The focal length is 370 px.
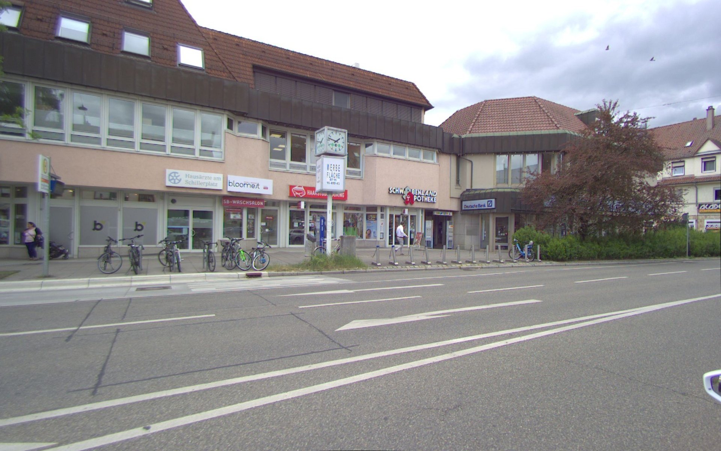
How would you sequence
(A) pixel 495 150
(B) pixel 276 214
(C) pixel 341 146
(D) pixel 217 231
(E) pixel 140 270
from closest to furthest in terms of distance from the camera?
(E) pixel 140 270 → (C) pixel 341 146 → (D) pixel 217 231 → (B) pixel 276 214 → (A) pixel 495 150

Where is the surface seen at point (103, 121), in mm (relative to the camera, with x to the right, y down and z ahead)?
(-11409, -4491, 16212)

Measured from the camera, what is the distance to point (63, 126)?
1550cm

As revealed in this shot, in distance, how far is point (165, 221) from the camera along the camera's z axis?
1839cm

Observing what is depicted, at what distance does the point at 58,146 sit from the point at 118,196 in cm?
298

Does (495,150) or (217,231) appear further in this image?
(495,150)

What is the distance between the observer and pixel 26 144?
48.6 feet

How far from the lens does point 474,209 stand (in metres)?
26.7

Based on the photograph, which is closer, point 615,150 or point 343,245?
point 343,245

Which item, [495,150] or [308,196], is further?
[495,150]

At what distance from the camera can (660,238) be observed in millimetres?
24188

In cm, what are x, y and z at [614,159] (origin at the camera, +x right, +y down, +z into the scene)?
(1303, -344, 1914)

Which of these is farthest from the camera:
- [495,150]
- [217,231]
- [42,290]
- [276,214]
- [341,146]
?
[495,150]

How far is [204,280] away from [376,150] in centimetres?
1842

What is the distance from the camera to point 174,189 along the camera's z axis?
57.5 ft

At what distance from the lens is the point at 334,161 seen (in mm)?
14693

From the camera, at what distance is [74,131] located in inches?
619

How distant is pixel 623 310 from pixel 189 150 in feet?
59.2

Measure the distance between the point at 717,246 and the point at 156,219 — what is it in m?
35.4

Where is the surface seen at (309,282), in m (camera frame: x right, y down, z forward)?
(-1.50, 1.45, 10.37)

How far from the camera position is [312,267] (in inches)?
538

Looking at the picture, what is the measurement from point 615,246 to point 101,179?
2657cm

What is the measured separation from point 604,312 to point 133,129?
61.7 feet
